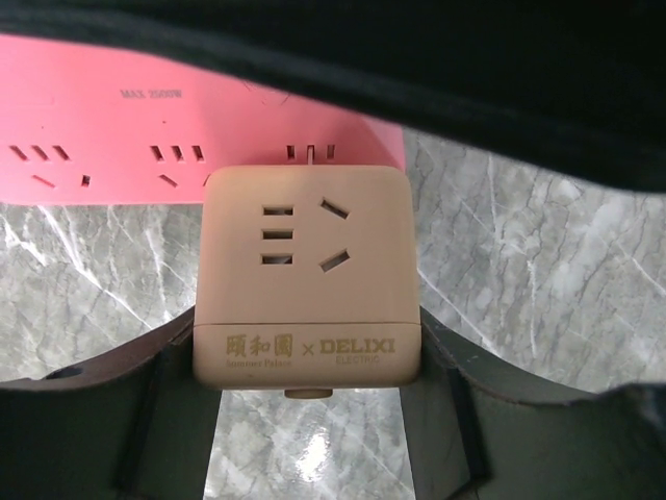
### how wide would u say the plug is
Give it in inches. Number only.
2.1

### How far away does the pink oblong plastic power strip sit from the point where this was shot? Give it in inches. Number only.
4.3

